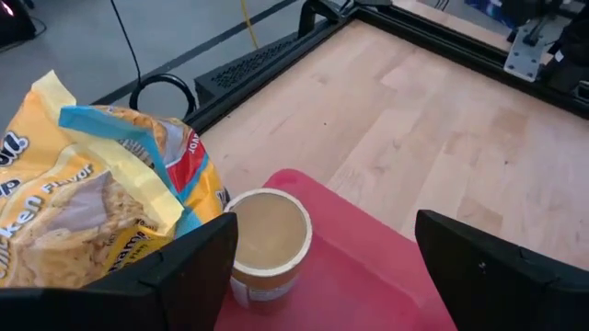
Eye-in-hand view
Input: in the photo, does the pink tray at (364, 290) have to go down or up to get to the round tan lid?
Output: Up.
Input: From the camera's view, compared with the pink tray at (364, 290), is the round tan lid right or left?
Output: Left.
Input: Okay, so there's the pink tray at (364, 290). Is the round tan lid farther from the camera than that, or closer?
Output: Closer.
